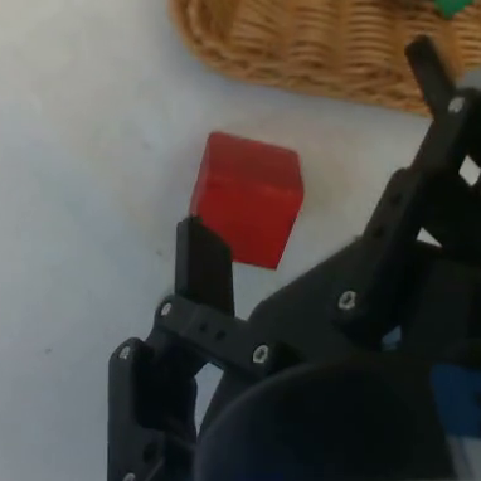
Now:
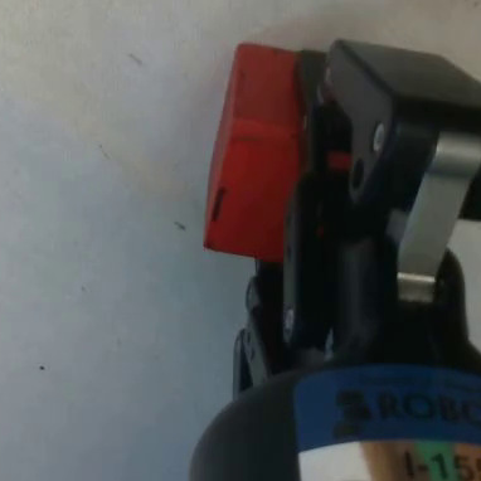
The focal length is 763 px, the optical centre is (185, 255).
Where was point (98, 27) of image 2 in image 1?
[127, 124]
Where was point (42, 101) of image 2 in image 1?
[84, 165]
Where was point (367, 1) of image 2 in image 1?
[284, 125]
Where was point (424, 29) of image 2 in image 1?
[316, 144]
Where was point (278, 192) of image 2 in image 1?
[228, 228]
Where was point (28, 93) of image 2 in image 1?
[76, 159]
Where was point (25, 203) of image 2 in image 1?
[60, 230]
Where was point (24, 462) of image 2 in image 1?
[19, 431]
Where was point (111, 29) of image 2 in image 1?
[134, 126]
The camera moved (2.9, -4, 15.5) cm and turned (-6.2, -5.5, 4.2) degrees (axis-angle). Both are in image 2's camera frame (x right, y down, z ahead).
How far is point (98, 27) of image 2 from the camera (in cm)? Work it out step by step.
Same point in image 1: (127, 124)
Lens distortion: small
Without the rotation = (127, 124) rotated by (6.2, 5.5, -4.2) degrees = (187, 40)
Shift in x = 187 - 98 = 89 px
Pixels from centre = 187 - 185 = 2 px
Depth = (focal length · move right - pixels from centre · move ahead) / shift = (763 · 2.9 - 2 · 15.5) / 89 = (2212.7 - 31) / 89 = 2181.7 / 89 = 24.5 cm
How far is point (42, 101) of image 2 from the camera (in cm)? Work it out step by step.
Same point in image 1: (84, 165)
Lens distortion: small
Without the rotation = (84, 165) rotated by (6.2, 5.5, -4.2) degrees = (147, 86)
Shift in x = 147 - 42 = 105 px
Pixels from centre = 147 - 185 = -38 px
Depth = (focal length · move right - pixels from centre · move ahead) / shift = (763 · 2.9 - (-38) · 15.5) / 105 = (2212.7 - (-589)) / 105 = 2801.7 / 105 = 26.7 cm
